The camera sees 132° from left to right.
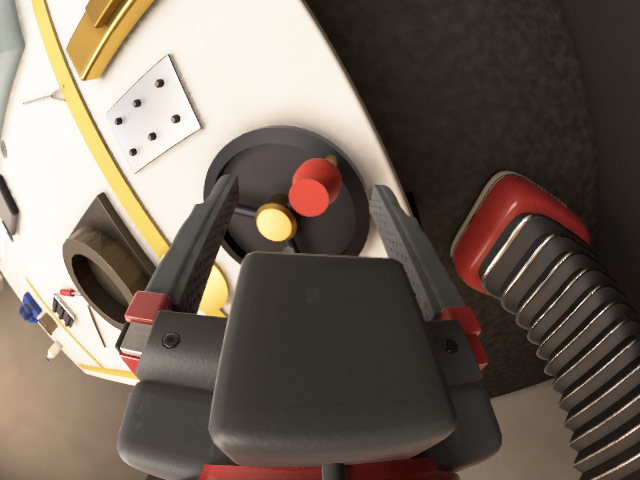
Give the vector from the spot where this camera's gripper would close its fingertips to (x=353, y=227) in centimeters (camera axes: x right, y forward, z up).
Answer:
(4.3, 12.0, -1.7)

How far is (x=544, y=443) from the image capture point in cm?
113.5

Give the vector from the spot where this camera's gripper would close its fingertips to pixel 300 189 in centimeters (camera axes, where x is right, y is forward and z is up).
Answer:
(-0.4, 0.6, 0.2)

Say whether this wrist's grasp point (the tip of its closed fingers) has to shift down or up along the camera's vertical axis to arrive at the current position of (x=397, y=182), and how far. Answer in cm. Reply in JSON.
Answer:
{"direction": "up", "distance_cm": 2.8}

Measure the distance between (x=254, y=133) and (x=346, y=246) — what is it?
0.493ft

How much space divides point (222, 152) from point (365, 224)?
15.9 cm

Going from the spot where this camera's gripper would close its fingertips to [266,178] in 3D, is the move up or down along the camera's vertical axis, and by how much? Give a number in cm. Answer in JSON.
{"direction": "up", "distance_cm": 3.3}

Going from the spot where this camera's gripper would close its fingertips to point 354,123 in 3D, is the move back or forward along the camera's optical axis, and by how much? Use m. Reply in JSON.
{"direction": "forward", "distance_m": 0.075}

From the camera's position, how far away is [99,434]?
1.616 m

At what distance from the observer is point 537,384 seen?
154.3 centimetres

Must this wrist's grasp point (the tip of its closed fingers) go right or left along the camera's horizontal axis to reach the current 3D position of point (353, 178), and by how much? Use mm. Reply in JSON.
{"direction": "right", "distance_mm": 39}

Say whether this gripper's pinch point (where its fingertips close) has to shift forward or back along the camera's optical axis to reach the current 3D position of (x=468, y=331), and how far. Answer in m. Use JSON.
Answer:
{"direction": "back", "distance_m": 0.089}

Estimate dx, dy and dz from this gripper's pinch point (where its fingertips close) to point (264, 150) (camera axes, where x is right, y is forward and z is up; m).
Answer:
(-0.046, 0.093, 0.058)

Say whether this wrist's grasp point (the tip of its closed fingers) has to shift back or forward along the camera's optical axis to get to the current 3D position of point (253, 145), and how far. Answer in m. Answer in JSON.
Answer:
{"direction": "forward", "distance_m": 0.078}

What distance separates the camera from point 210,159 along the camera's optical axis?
0.288 m

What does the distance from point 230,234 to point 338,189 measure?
18.2 cm

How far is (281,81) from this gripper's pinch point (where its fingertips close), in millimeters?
138

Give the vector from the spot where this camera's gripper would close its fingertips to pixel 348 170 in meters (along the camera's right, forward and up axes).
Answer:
(0.034, 0.077, 0.032)

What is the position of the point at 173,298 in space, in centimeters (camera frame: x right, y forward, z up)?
(-4.6, 7.8, -1.8)

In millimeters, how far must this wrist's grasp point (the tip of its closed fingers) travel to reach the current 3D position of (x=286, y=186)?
115
